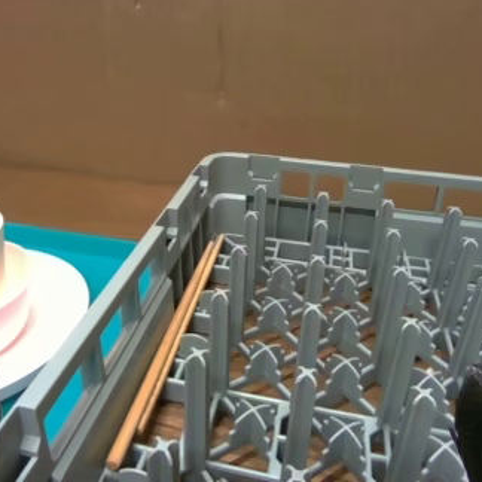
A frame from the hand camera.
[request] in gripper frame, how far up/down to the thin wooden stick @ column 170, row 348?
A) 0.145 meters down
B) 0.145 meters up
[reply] A
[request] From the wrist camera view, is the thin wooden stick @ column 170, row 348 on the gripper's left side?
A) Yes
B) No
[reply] A
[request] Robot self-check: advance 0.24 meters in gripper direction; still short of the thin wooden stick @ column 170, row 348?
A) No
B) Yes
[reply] A
